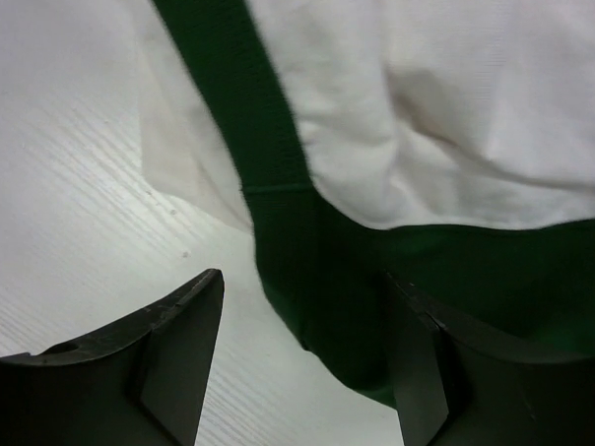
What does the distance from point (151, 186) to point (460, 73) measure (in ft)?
0.430

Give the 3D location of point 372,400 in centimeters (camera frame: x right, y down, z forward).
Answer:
(3.9, 9.1, 19.7)

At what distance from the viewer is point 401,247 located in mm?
156

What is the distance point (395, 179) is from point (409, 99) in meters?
0.028

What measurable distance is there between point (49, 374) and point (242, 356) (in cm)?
14.9

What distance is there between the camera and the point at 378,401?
18.5cm

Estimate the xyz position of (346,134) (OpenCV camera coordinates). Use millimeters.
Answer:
(16, -28, 124)

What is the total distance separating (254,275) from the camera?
0.598ft

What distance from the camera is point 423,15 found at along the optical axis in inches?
4.35

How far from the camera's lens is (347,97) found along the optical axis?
116 mm

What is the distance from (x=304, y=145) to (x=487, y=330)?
7.5 centimetres

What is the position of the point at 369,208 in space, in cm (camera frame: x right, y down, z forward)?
(2.6, -0.5, 13.9)

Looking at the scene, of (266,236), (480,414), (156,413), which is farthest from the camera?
(266,236)

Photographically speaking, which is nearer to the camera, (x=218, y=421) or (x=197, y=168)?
(x=197, y=168)

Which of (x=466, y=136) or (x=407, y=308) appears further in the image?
(x=466, y=136)

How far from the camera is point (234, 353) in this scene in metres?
0.191

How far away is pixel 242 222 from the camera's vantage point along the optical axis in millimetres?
174

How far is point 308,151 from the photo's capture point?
0.128 meters

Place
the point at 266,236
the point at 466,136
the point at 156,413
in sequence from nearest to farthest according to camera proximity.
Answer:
the point at 156,413, the point at 466,136, the point at 266,236

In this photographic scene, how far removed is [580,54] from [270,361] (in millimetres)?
172

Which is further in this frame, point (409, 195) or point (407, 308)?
point (409, 195)

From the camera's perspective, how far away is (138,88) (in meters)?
0.164

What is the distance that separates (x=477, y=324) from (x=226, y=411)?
152 millimetres
